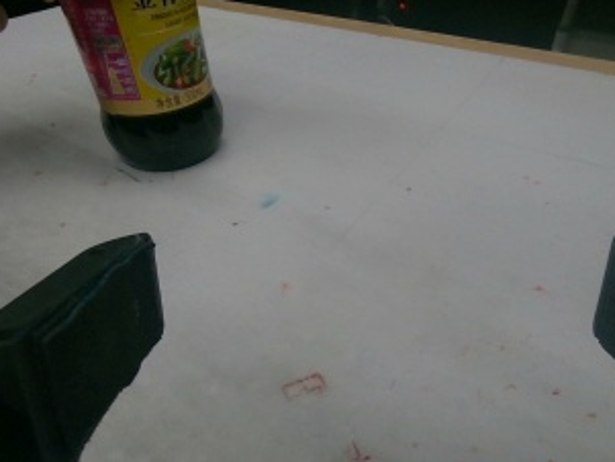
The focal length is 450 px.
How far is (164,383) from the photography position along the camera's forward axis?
152 mm

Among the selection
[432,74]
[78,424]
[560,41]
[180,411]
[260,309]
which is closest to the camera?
[78,424]

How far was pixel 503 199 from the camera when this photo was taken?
0.721ft

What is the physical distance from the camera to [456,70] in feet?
1.166

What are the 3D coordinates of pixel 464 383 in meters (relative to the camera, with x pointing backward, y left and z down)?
(-0.145, -0.053, 0.051)

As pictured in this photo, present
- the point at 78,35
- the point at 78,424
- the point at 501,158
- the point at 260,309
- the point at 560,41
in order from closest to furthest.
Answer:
1. the point at 78,424
2. the point at 260,309
3. the point at 78,35
4. the point at 501,158
5. the point at 560,41

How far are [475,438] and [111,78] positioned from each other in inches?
8.51

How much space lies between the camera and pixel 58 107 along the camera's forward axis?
0.329 m

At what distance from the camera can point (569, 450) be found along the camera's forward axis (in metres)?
0.125

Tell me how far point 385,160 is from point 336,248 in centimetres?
7.9

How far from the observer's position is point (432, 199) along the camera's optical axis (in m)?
0.222

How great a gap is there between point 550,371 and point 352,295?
0.249ft

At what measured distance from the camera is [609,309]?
8.0 centimetres

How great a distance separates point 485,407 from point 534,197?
127mm

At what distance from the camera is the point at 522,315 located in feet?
0.538

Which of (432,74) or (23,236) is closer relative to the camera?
(23,236)

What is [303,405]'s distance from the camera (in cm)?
14.3

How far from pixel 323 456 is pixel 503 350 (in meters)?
0.073

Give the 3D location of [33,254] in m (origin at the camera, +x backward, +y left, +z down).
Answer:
(-0.208, 0.122, 0.011)

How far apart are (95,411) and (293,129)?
0.238m

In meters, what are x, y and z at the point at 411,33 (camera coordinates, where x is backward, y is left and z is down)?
(-0.492, -0.118, -0.222)

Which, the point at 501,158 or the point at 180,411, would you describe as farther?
the point at 501,158
